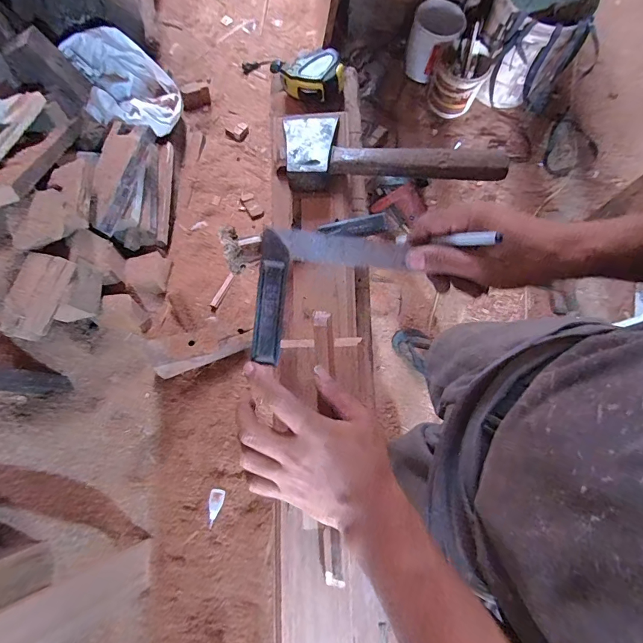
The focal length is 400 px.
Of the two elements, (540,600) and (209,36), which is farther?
(209,36)

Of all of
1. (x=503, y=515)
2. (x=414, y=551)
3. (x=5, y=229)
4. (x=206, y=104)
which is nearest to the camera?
(x=503, y=515)

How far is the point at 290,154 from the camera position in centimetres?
48.5

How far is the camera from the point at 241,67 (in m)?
1.554

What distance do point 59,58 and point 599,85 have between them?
71.63 inches

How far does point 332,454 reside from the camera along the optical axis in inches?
13.44

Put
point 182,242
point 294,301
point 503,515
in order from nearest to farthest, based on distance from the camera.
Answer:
1. point 503,515
2. point 294,301
3. point 182,242

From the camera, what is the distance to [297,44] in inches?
63.25

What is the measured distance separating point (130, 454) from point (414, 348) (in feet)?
2.834

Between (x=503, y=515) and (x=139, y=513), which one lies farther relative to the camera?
(x=139, y=513)

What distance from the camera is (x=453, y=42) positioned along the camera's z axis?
1370 mm

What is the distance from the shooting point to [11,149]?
0.918 metres

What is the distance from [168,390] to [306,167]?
74.6 centimetres

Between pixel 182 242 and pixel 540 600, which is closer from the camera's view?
pixel 540 600

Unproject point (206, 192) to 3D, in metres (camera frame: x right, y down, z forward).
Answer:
(-0.393, -0.441, 1.368)

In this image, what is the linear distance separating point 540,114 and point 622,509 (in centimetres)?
163.9

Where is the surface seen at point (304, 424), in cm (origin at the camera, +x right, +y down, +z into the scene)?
(-1.4, 8.9, 34.4)

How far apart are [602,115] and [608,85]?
148 millimetres

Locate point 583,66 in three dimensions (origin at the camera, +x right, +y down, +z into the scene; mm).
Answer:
(939, -913, 1429)

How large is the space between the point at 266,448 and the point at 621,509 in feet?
0.806

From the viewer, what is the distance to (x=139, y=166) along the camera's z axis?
112.3cm

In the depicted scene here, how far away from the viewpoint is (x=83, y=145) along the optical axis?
3.887 feet

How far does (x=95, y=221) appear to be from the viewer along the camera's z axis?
1.038 m
